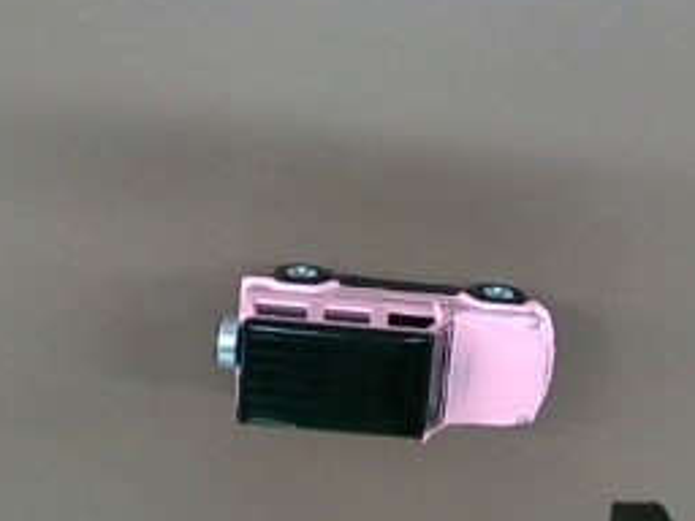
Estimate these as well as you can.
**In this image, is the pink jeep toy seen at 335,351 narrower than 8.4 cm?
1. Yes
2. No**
1

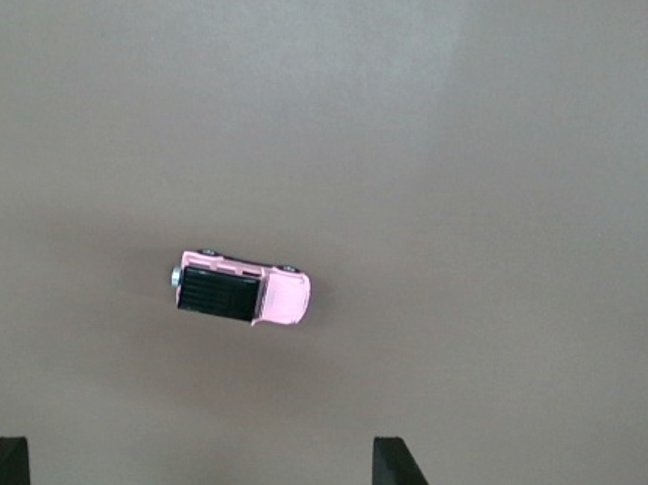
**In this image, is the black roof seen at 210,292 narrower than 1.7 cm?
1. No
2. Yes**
1

